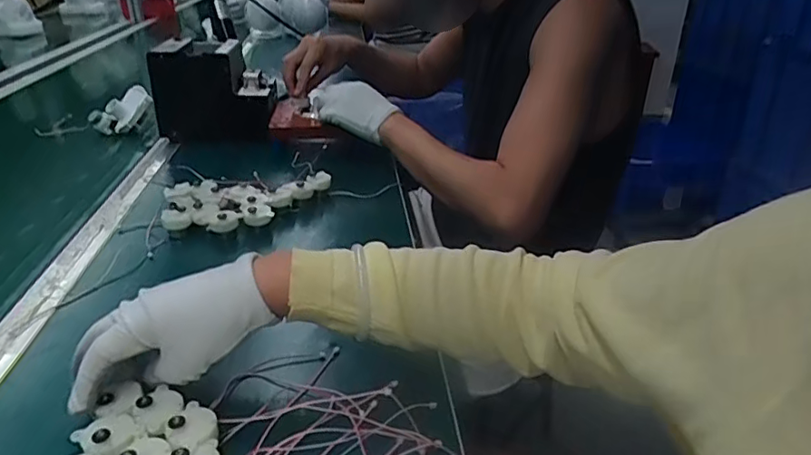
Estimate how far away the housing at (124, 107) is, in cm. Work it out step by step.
Endpoints: (96, 130), (150, 96)
Actual size ≈ 10.9 cm
Apparent size = √((150 - 96)² + (130 - 96)²) = 64 px
Focal length ≈ 570 px
Depth = focal length × actual size / apparent size = 570 × 10.9 / 64 = 97.1 cm
